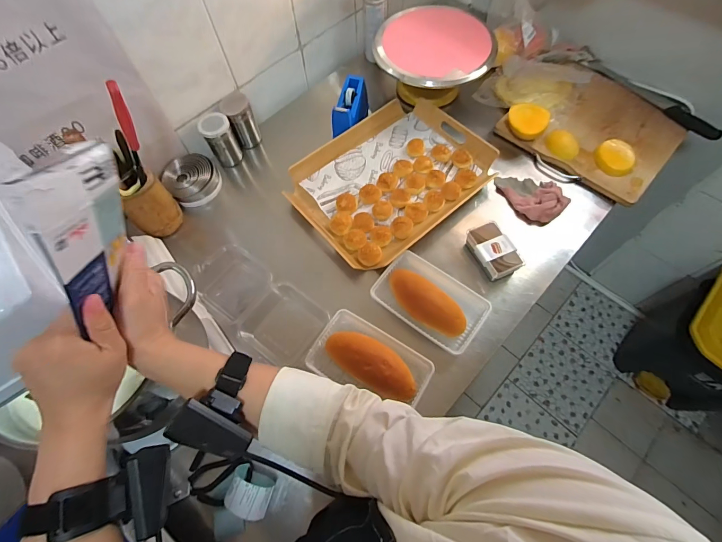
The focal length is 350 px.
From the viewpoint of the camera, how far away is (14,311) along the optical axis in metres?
0.32

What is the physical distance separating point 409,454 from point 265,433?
0.15 meters

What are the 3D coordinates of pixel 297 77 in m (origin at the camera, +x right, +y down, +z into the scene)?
(-0.169, -0.518, 0.945)

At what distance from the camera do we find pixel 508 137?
0.87 metres

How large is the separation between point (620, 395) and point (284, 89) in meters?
1.53

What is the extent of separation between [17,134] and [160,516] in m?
0.66

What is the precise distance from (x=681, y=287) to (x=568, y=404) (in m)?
0.58

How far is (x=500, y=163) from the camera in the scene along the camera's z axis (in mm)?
892

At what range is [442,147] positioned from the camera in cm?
83.9

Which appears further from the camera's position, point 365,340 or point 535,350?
point 535,350

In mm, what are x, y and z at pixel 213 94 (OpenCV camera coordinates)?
(-335, -402, 804)

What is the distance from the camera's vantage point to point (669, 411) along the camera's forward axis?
128.7 centimetres

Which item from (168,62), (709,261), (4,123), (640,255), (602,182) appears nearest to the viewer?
(4,123)

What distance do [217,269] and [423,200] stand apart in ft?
1.52

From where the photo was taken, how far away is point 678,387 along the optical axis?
4.291 feet

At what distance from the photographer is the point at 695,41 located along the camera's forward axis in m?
0.81

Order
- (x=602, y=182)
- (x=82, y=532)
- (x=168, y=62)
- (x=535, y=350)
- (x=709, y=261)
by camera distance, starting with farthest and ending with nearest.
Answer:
(x=535, y=350) > (x=709, y=261) > (x=602, y=182) > (x=168, y=62) > (x=82, y=532)

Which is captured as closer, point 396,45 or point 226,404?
point 226,404

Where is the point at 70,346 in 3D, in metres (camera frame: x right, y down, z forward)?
(-0.230, 0.059, 0.279)

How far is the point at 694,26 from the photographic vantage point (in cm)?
79.3

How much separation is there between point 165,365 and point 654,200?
1.39 meters

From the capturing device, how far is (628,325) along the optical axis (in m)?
1.41

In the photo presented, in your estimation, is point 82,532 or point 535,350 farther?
point 535,350
